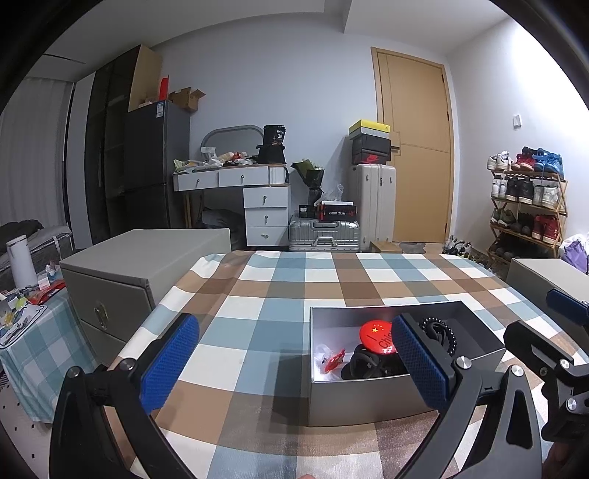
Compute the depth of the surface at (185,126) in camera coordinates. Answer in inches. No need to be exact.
70 in or so.
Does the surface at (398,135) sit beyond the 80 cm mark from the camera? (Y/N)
Y
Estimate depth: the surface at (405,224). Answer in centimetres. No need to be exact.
I'd estimate 215 cm.
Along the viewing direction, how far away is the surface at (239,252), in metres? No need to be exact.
Estimated at 0.56 m.
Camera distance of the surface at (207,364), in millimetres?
It's roughly 213 mm from the lens.
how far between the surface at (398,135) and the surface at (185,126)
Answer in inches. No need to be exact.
roughly 83 in
